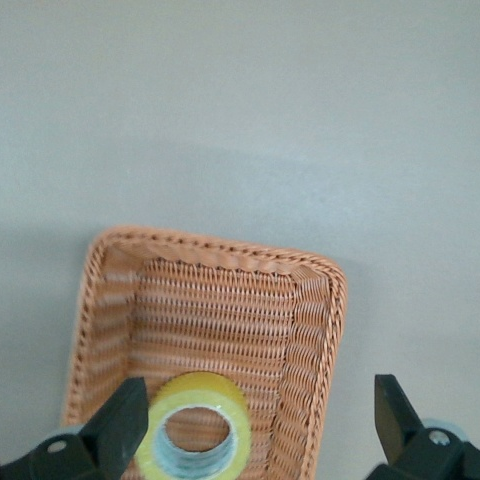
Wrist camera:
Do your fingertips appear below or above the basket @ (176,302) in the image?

below

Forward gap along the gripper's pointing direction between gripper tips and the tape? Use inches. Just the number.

7.9

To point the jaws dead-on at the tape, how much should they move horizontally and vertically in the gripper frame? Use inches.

left by 4.4, then down by 7.3

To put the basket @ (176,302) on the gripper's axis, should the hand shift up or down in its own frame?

down

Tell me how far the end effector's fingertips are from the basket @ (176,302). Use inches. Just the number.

10.4

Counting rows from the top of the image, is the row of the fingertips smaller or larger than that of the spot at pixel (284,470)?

smaller

